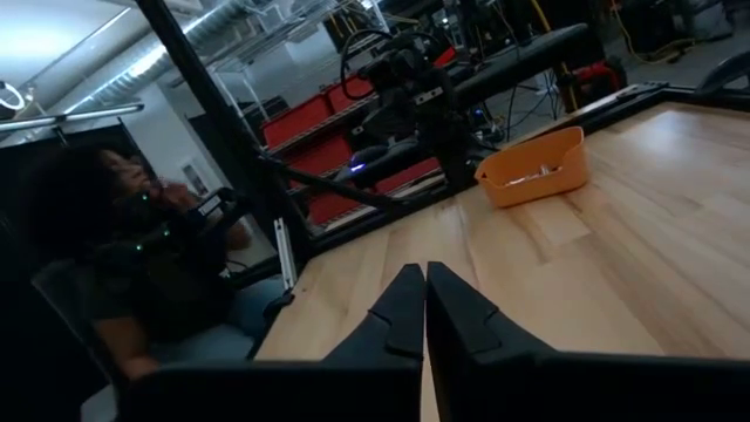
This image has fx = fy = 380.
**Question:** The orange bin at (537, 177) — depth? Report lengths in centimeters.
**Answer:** 52.8 cm

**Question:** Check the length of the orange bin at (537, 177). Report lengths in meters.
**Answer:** 0.140 m

